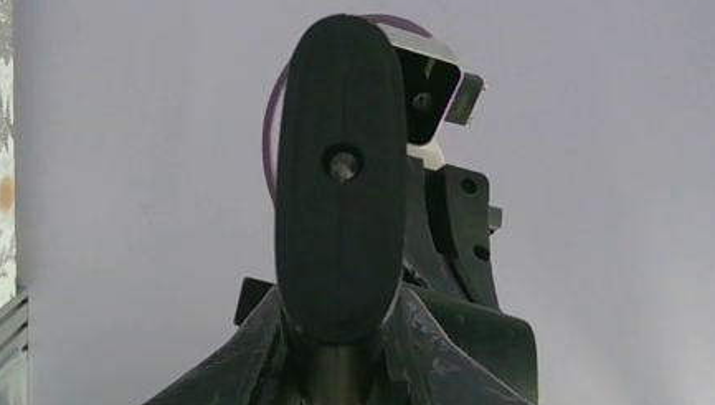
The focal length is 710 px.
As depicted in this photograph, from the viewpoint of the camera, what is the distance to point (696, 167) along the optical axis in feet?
2.755

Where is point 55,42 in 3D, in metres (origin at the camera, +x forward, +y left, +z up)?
(0.780, 0.334, 0.177)

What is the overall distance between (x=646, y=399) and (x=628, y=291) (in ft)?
0.496

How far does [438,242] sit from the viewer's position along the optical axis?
27.0 cm

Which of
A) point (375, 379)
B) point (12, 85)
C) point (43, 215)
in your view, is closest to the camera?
point (375, 379)

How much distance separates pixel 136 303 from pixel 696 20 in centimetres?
72.9

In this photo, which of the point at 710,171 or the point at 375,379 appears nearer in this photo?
the point at 375,379

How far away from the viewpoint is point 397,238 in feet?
0.294

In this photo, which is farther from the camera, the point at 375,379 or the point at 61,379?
the point at 61,379

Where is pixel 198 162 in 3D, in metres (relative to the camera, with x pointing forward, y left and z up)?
(0.818, 0.183, 0.045)

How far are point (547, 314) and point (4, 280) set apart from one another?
2.077 ft

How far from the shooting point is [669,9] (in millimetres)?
799

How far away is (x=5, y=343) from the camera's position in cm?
78.2

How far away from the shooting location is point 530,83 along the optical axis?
81.3 centimetres

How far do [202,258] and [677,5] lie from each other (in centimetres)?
61.9

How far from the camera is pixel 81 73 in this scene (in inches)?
31.07

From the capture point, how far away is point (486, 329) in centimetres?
21.0

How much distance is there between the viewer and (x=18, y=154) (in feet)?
2.640

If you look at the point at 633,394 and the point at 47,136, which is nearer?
the point at 47,136

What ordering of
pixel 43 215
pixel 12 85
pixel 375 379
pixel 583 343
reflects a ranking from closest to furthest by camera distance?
pixel 375 379 < pixel 12 85 < pixel 43 215 < pixel 583 343

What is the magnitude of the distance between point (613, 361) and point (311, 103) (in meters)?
0.895

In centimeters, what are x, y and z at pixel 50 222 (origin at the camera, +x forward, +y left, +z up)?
(82.4, 35.8, -2.3)

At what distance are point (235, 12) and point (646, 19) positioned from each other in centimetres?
46.2
